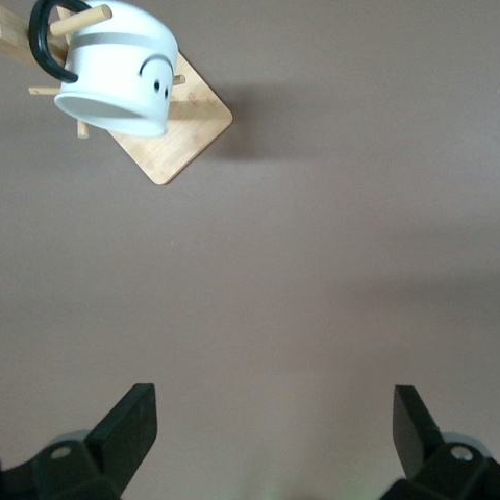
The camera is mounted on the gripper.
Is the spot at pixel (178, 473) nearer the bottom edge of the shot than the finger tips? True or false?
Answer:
true
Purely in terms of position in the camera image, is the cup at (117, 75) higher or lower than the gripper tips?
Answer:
higher
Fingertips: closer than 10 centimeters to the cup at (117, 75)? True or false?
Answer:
false
